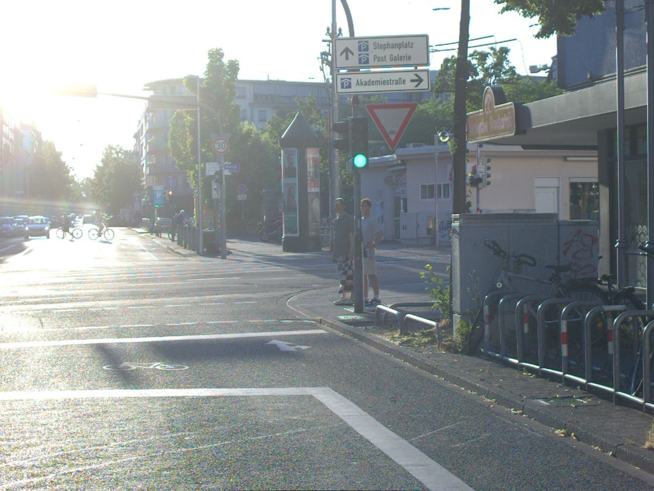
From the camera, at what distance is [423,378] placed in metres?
13.7

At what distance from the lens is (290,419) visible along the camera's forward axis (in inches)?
428

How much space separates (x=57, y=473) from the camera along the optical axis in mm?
8525

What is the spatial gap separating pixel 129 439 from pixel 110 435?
0.22m

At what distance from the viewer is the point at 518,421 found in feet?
35.5

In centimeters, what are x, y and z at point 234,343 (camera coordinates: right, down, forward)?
(-116, 121, 1745)

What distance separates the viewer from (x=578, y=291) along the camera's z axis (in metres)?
15.0

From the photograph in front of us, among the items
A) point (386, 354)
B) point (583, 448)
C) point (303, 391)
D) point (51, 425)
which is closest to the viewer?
point (583, 448)

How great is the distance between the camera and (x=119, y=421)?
10.7m

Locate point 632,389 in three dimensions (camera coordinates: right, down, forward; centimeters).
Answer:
(237, 111, 1088)

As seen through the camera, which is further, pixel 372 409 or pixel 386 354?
pixel 386 354

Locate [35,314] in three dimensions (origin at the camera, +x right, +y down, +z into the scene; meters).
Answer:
(-4.75, 1.11, 22.79)

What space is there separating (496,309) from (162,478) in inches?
257

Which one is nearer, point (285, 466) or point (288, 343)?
point (285, 466)

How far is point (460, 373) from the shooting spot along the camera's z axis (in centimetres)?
1349

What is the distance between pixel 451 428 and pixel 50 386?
4.25m

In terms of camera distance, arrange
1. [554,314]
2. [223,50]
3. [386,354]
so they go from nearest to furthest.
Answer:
[554,314]
[386,354]
[223,50]

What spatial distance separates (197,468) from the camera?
28.4 ft

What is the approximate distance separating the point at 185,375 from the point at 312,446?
14.8 feet

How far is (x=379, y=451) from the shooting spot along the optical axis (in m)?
9.41

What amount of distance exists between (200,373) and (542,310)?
3.65 meters

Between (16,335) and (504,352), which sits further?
(16,335)

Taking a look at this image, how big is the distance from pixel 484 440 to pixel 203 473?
233 centimetres
